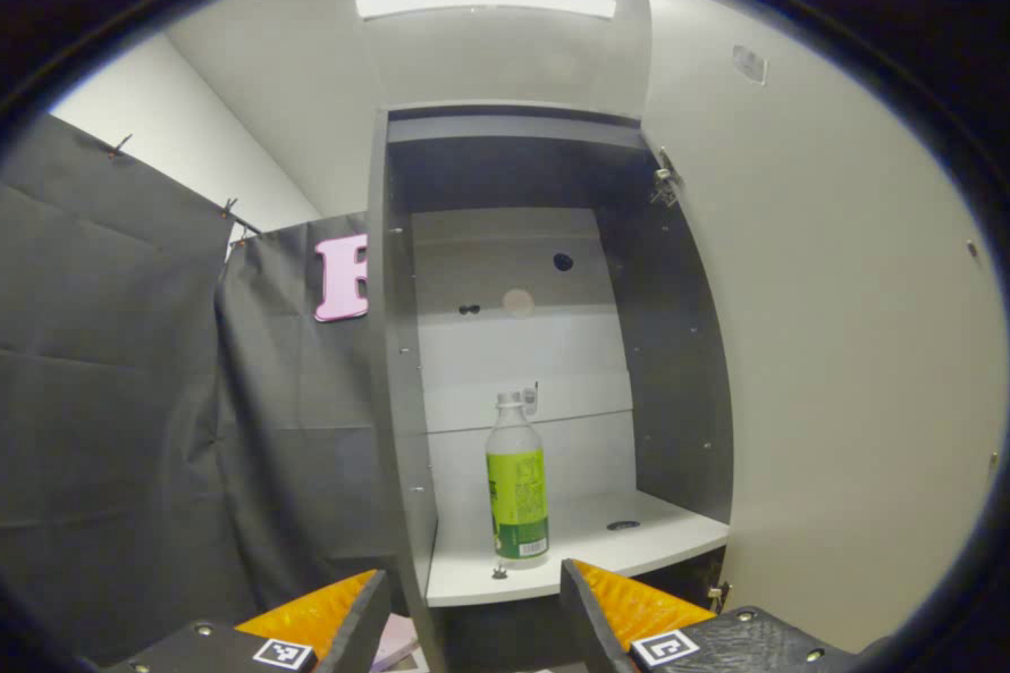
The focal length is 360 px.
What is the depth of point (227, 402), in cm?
100.2
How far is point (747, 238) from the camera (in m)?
0.26
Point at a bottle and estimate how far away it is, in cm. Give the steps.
Position in the image: (514, 444)
Edges: (489, 482), (543, 477)
Size in the image = √((543 − 489)² + (482 − 477)²) = 54 px
Physical size ≈ 5.9 cm
Distance from the camera = focal length × physical size ÷ size in the image = 360 × 5.9 ÷ 54 = 39.3 cm
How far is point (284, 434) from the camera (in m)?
1.00
